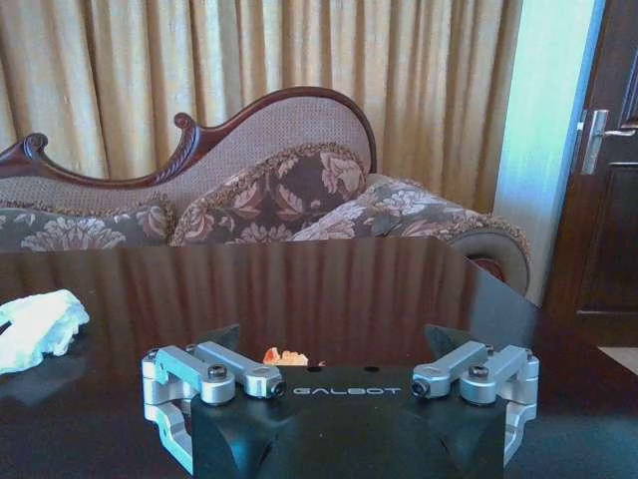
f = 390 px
Camera distance of pixel [140, 133], in meters? -> about 2.02 m
Report the point-to-point distance between pixel [348, 133] and pixel [140, 133]. [meters] -> about 1.13 m
In this picture, how far from the camera is pixel [63, 439], in meters? -> about 0.22 m
Compute the depth of pixel [345, 116] in camera coordinates. [meters] -> about 1.63 m
Give me the range from the camera to pixel [33, 447]. [meters] -> about 0.21 m
How far off is pixel [411, 285] from whoever took this picture, in meters? -> about 0.42 m
